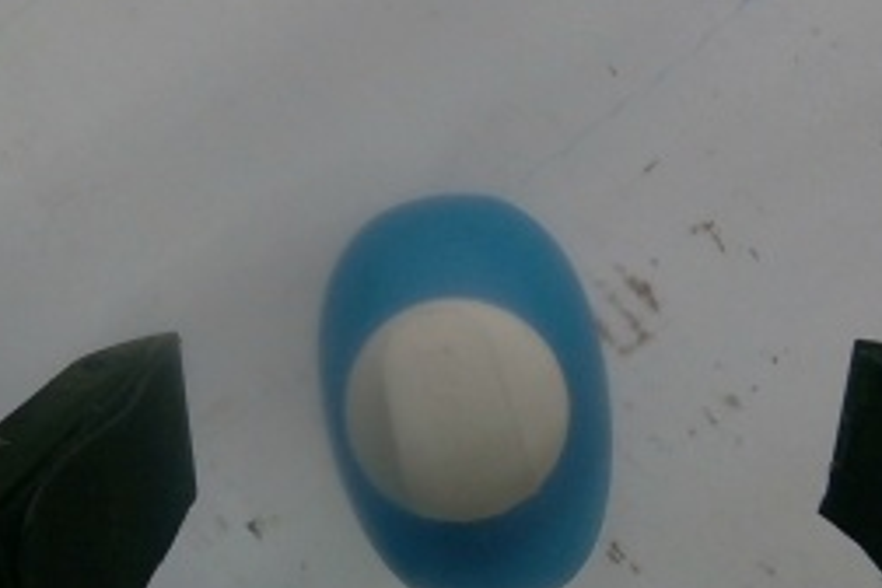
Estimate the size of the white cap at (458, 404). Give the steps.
Real span ≈ 3.2 cm
Endpoints: (458, 299), (458, 519)
Span in pixels = 519 - 299 = 220 px
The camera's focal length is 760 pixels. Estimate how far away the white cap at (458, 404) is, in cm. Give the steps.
Distance = focal length * real span / span in pixels = 760 * 3.2 / 220 = 11.1 cm
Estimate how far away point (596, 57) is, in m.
0.287
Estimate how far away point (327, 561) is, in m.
0.303
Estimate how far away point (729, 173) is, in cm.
28.6
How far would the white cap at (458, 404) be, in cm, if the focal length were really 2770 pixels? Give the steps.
Distance = focal length * real span / span in pixels = 2770 * 3.2 / 220 = 40.3 cm
